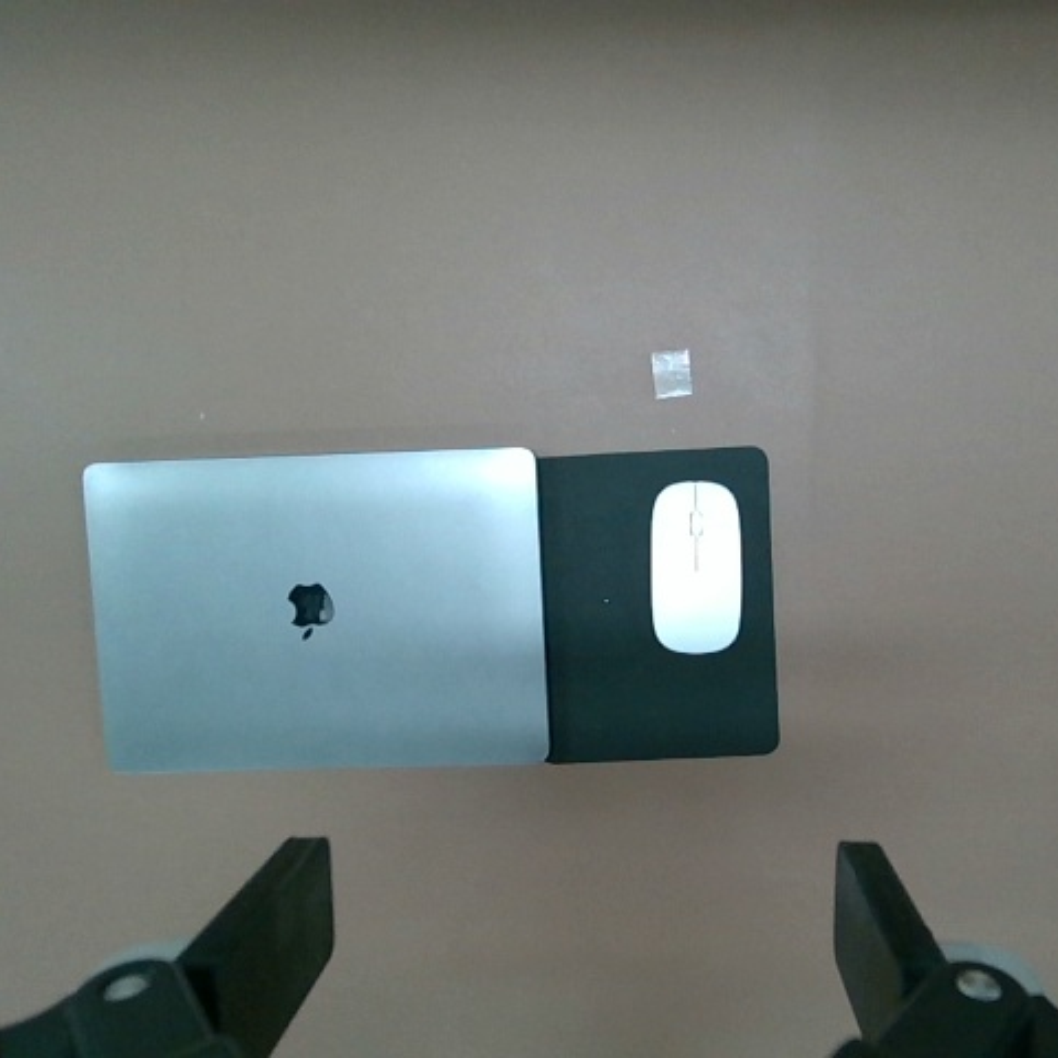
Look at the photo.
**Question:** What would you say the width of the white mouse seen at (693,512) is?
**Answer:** About 5.8 cm

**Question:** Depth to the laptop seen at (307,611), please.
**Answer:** About 56.2 cm

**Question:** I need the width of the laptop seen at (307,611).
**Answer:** About 20.6 cm

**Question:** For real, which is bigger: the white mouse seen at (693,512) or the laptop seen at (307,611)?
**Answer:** The laptop

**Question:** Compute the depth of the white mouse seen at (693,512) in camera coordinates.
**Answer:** About 56.1 cm

